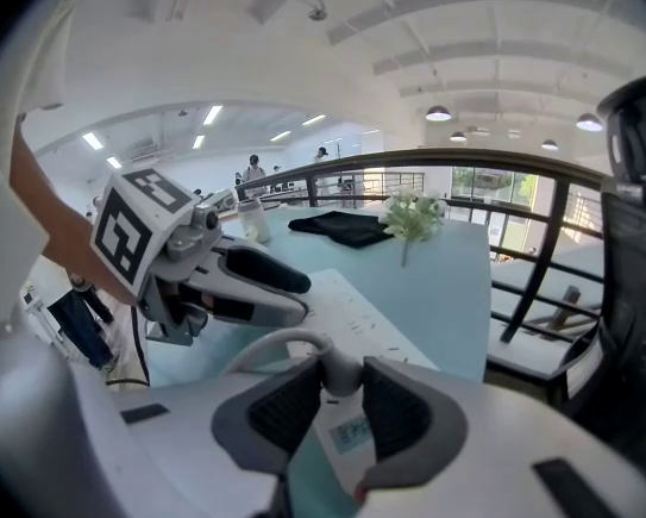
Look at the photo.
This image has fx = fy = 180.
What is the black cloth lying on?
The black cloth is lying on the pale blue-green table.
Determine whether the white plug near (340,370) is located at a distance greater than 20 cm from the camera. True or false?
false
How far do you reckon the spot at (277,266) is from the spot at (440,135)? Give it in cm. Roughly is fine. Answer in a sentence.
They're about 669 cm apart.
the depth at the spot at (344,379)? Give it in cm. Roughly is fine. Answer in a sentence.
I'd say 9 cm.
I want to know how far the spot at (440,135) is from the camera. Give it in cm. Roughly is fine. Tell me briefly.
Roughly 426 cm.
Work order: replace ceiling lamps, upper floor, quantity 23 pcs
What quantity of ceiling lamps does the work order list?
23 pcs
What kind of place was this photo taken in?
It is a large, bright indoor space with white walls, ceiling lights and a dark railing.
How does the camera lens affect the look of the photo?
It gives a wide fisheye view, with straight lines curving and the corners darkened.
